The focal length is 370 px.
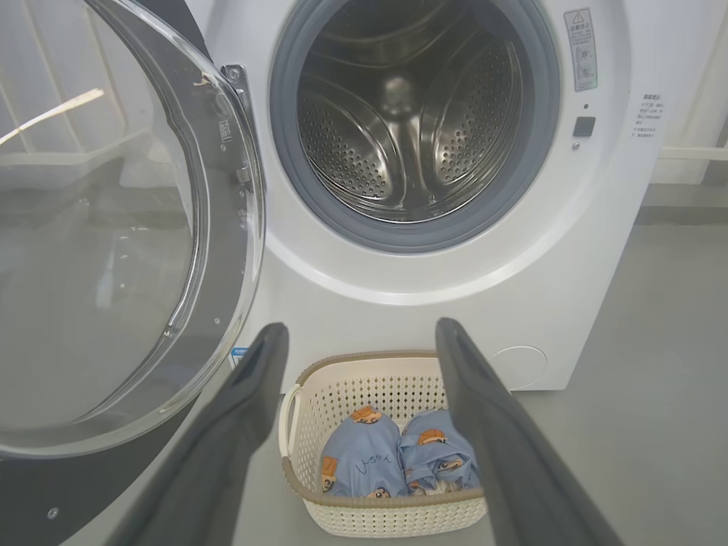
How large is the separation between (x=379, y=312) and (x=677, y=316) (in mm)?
733

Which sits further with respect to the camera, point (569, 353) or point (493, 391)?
point (569, 353)

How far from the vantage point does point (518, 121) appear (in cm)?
43.2

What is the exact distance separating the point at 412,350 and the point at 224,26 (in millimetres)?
483

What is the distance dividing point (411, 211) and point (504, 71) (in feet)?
0.654

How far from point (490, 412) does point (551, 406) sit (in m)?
0.673

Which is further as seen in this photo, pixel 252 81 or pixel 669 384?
pixel 669 384

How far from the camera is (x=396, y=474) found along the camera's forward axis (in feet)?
1.650

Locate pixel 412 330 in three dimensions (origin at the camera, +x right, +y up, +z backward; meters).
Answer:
(0.073, -0.088, -0.580)

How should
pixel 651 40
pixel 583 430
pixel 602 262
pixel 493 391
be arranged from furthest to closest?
pixel 583 430
pixel 602 262
pixel 651 40
pixel 493 391

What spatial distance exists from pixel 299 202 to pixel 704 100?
1.425 metres

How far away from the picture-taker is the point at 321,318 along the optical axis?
1.870 ft

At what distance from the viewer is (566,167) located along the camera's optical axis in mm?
448

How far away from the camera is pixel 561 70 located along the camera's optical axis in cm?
39.1

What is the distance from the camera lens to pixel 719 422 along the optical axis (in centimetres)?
60.5

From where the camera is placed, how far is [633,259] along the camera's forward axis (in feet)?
3.364

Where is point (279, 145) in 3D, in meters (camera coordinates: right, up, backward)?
(-0.098, 0.147, -0.435)

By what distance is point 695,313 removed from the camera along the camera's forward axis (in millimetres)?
834

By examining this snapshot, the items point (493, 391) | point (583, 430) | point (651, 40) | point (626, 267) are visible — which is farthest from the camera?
point (626, 267)

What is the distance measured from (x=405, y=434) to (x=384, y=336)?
0.147 m

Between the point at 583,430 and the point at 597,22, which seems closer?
the point at 597,22

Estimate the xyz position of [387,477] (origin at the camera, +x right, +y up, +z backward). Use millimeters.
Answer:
(30, -266, -496)

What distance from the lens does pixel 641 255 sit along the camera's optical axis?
3.442 feet
